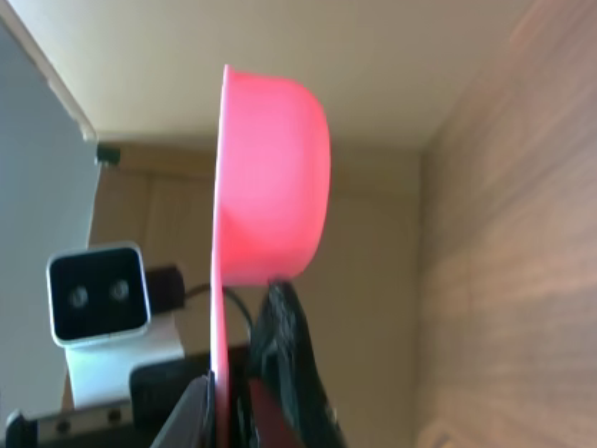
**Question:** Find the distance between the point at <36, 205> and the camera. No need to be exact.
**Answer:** Depth: 225 centimetres.

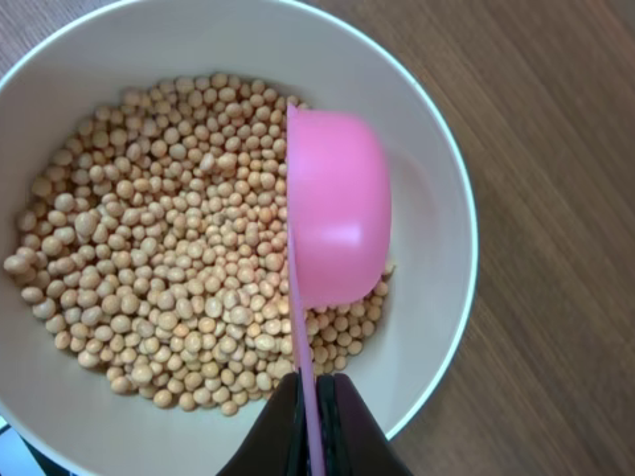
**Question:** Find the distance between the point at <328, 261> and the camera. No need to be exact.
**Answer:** Depth: 11 centimetres.

